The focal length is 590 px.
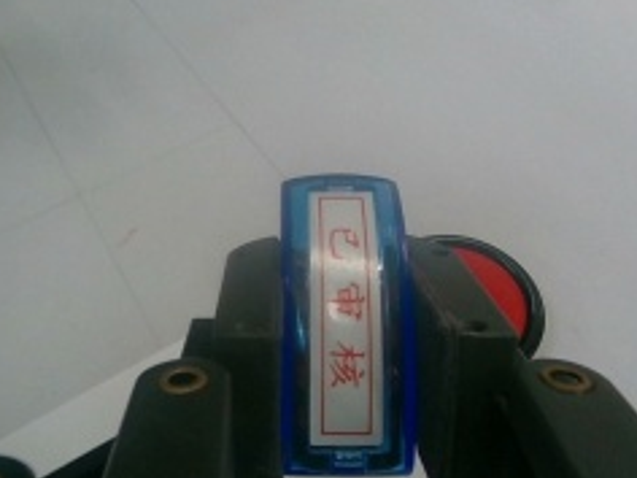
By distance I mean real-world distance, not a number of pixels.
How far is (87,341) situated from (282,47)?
0.212 meters

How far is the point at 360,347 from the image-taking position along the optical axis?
0.293 ft

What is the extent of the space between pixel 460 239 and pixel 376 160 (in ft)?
0.224

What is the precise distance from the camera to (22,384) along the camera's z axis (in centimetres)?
23.4

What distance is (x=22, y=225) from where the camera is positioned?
28.4 cm

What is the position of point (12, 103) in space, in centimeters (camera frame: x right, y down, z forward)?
(-18.2, -8.0, 33.8)

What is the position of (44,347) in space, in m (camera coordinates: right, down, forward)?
(-0.118, 0.046, 0.243)

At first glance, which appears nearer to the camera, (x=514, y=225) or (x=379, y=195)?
(x=379, y=195)

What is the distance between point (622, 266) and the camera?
25.9 centimetres

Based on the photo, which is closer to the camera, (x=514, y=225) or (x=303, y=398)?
(x=303, y=398)

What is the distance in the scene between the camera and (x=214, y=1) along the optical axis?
1.283 ft

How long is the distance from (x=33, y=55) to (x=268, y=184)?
7.65 inches

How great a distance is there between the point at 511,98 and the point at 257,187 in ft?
0.483

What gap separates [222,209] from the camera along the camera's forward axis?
0.286 m

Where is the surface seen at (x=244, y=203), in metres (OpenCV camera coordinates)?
(-0.037, -0.017, 0.287)

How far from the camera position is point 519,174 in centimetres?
29.3

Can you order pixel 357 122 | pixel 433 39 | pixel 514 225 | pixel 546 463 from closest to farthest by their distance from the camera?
pixel 546 463 → pixel 514 225 → pixel 357 122 → pixel 433 39

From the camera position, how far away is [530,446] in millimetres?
66

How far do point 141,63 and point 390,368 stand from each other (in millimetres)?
319

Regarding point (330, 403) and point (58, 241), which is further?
point (58, 241)

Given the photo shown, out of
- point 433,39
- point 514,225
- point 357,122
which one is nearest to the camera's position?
point 514,225

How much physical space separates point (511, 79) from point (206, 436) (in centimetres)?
31.8

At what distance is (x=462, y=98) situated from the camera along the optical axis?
1.072 ft
